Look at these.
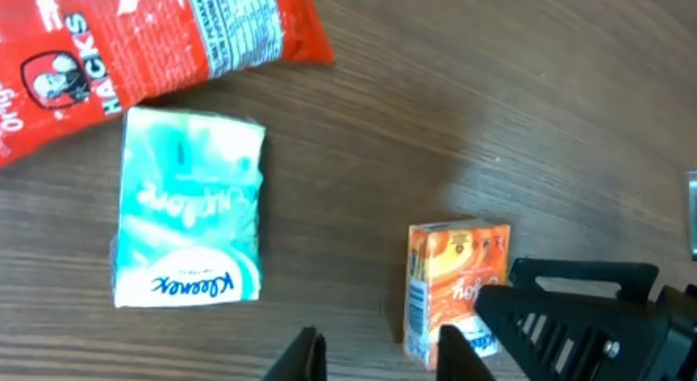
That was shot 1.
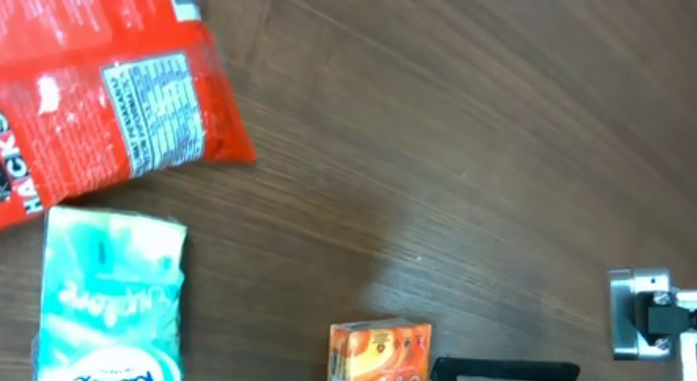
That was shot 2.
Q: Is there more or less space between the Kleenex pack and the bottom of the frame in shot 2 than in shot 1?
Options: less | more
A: less
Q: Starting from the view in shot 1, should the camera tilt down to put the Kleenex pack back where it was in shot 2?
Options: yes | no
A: no
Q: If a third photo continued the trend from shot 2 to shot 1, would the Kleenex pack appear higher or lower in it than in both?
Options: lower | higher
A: higher
